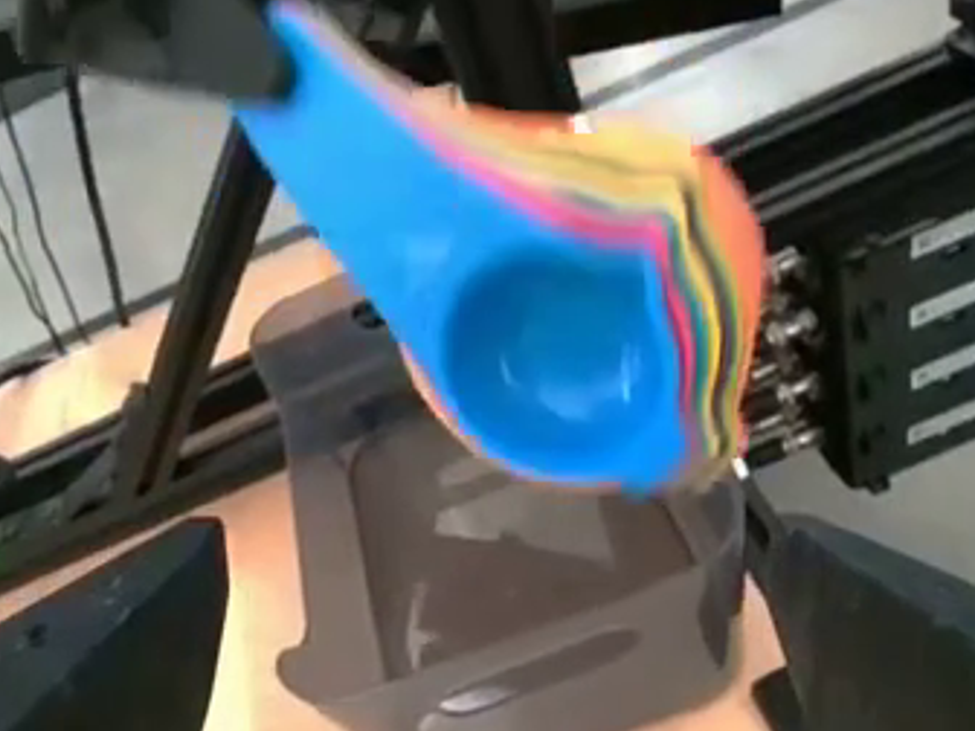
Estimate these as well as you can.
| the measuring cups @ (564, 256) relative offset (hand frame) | right by 1.9 cm / up by 1.9 cm / forward by 9.5 cm |
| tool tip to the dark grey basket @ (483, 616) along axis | 20.6 cm |
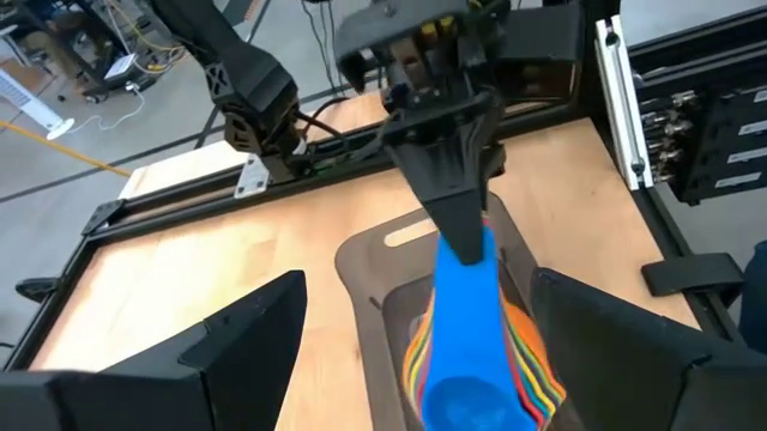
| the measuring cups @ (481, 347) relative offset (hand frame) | right by 3.8 cm / down by 7.4 cm / forward by 6.8 cm |
